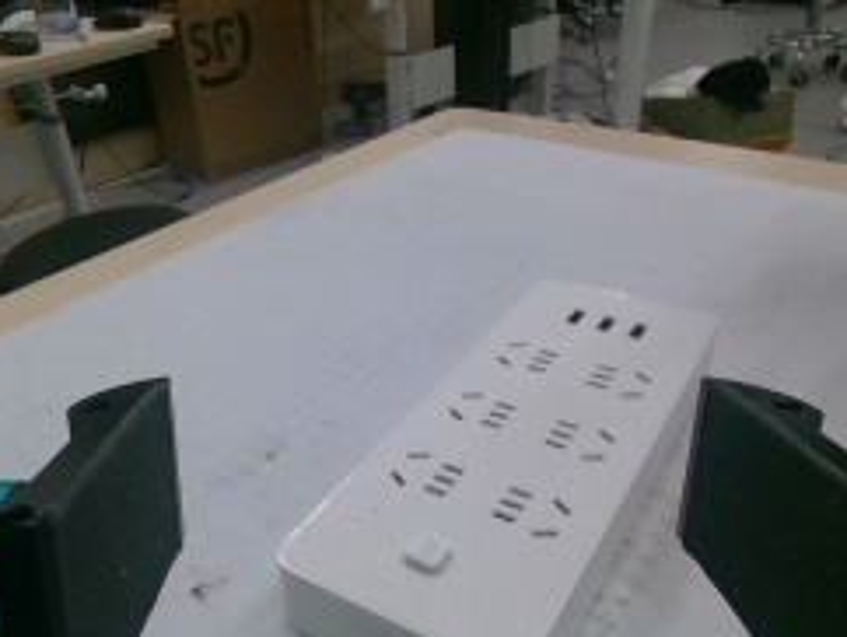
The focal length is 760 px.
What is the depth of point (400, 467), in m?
0.27
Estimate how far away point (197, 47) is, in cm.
243.1
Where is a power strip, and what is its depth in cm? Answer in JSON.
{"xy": [449, 554], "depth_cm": 23.3}
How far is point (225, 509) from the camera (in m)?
0.30
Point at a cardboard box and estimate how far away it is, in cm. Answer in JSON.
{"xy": [232, 71], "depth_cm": 255.4}
